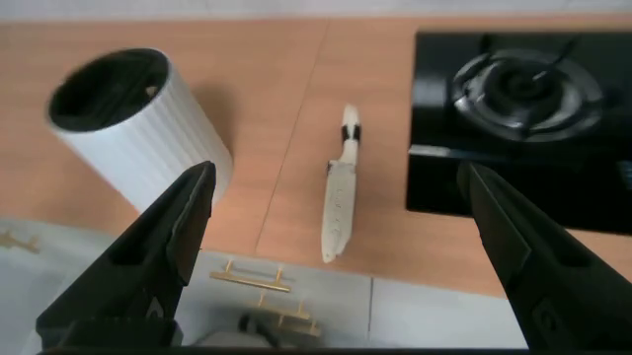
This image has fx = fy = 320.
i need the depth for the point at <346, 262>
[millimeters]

I'd say 434 mm.

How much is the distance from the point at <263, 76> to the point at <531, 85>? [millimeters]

482 mm or so.

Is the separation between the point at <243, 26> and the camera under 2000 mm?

Yes

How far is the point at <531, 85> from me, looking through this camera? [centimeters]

Looks like 53.1 cm.

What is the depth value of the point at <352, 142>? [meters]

I'd say 0.512 m.

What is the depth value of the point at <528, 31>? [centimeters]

Maybe 62.1 cm.

